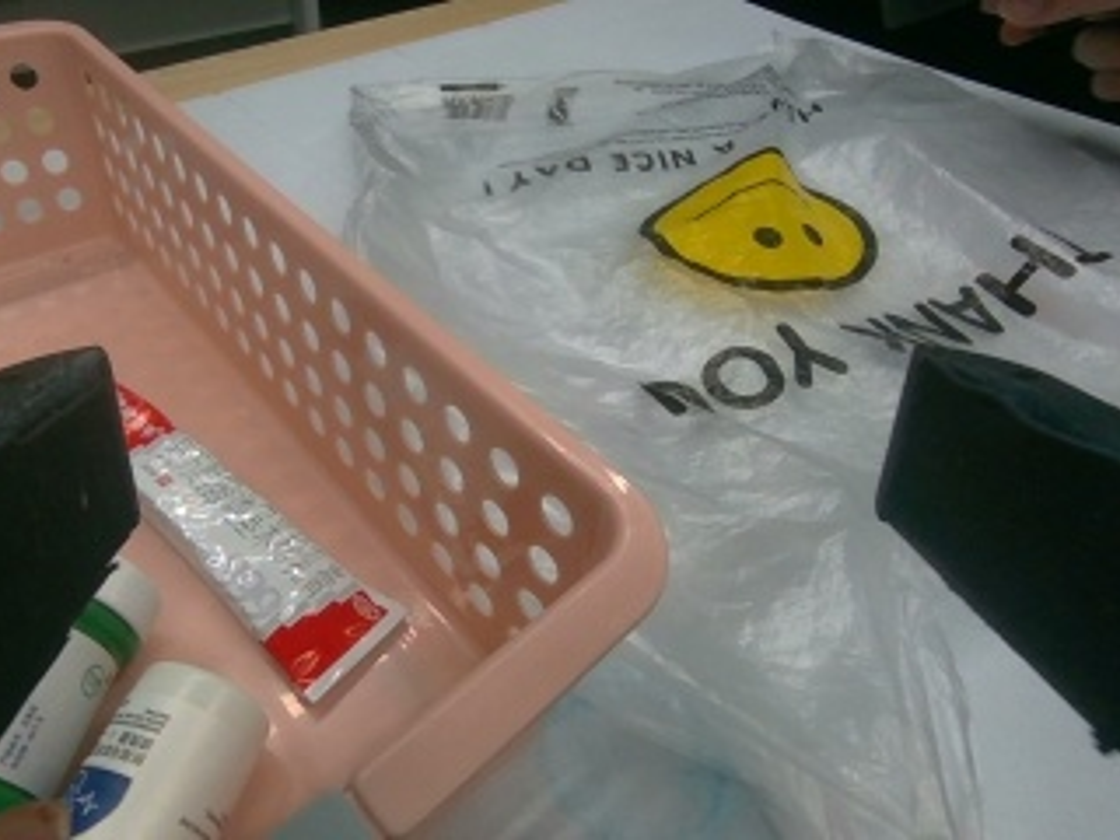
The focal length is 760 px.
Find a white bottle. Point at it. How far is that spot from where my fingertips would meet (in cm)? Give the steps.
Where the fingertips would meet: at (503, 387), depth ≈ 10.8 cm
White bottle: at (166, 768), depth ≈ 14.4 cm
Forward = object depth − fingertip depth = 14.4 − 10.8 = 3.6 cm
Right of the fingertips ≈ -6.3 cm
Down from the fingertips ≈ 7.1 cm
Total distance = √(forward² + right² + down²) = √(3.6² + (-6.3)² + 7.1²) = 10.2 cm
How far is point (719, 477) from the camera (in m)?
0.24
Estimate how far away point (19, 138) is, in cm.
27.5
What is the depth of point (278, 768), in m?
0.17
